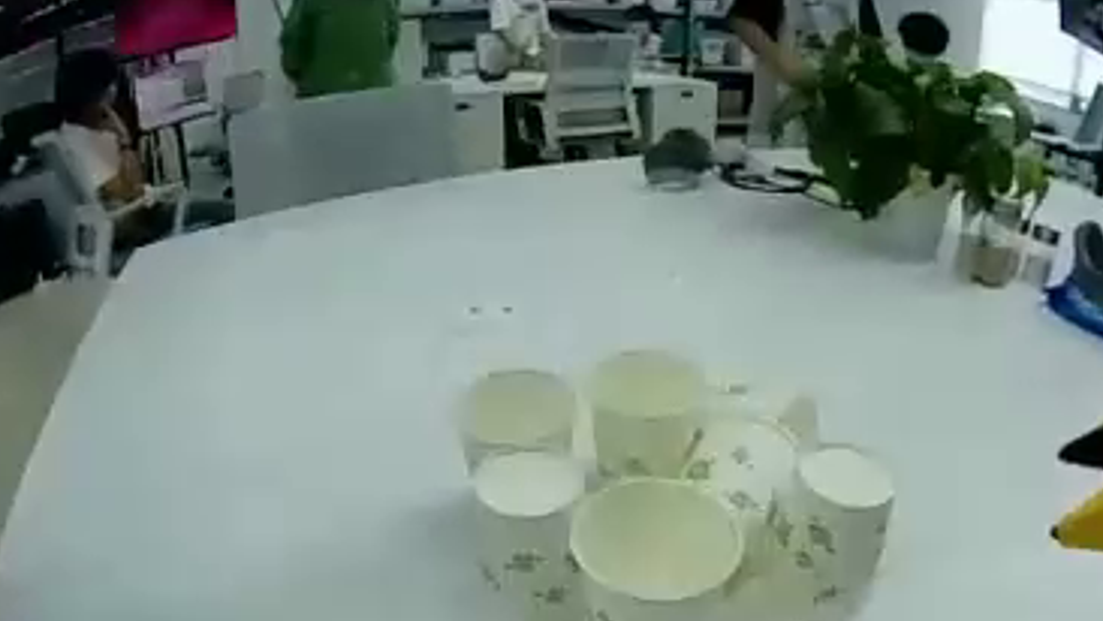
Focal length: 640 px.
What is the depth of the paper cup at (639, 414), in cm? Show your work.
Actual size ≈ 6.2 cm
Opposite edges: (595, 414), (703, 414)
Size in pixels = 703 - 595 = 108 px
Depth = focal length * actual size / size in pixels = 640 * 6.2 / 108 = 36.7 cm
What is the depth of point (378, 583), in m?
0.336
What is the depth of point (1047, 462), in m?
0.447
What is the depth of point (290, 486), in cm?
39.7
